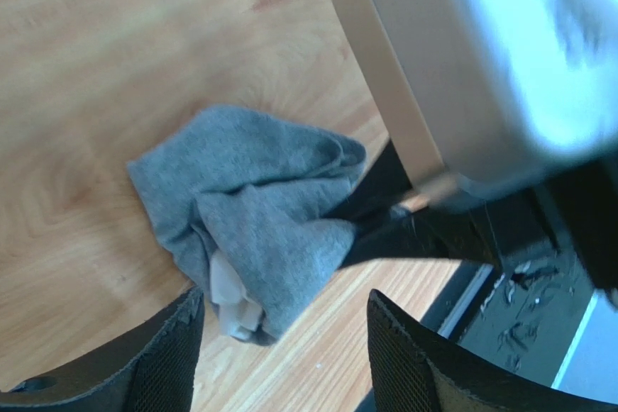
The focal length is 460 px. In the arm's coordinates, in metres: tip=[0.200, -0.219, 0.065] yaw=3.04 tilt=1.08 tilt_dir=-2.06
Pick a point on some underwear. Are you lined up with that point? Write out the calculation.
Underwear: pixel (252, 212)
Going straight down, the gripper lands at: (257, 299)
Gap right in the image ~ 0.005 m
Gap up in the image ~ 0.033 m
Image right, in the arm's axes = (cos(yaw), sin(yaw)) = (cos(3.04), sin(3.04)) = (-0.995, 0.101)
Image up, in the arm's axes = (-sin(yaw), cos(yaw)) = (-0.101, -0.995)
Move = gap right * image right + gap up * image up = 0.005 * (-0.995, 0.101) + 0.033 * (-0.101, -0.995) = (-0.008, -0.032) m
Goal = tip + move = (0.200, -0.219) + (-0.008, -0.032) = (0.192, -0.251) m
Distance to move = sqrt((-0.008)**2 + (-0.032)**2) = 0.033 m
Lined up (within 0.02 m)? 0.033 >= 0.02, so no
